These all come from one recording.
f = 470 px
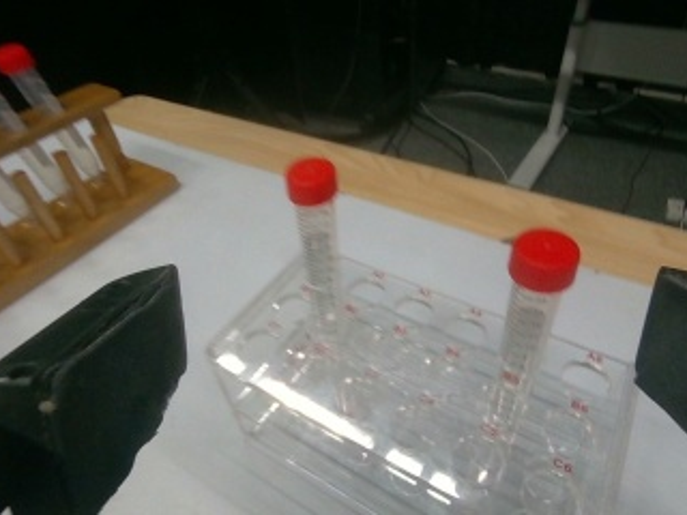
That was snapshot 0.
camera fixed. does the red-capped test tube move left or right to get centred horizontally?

right

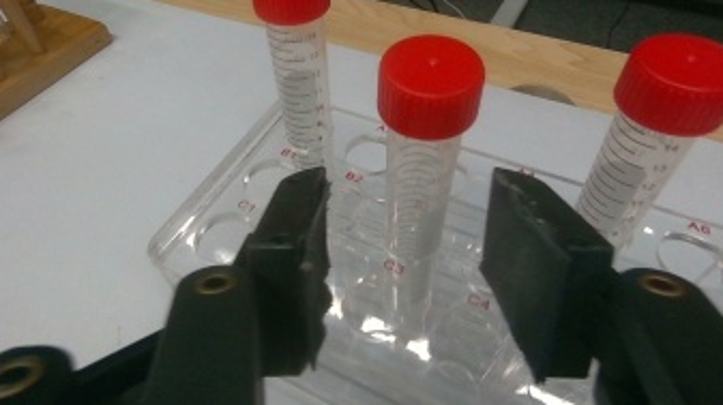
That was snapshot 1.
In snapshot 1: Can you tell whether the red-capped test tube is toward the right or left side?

right

